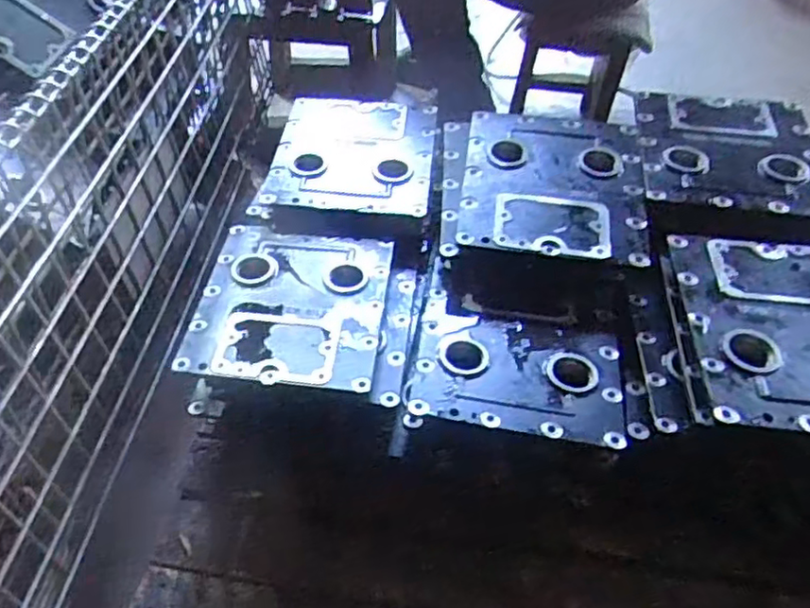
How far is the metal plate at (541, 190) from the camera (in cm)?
84.2
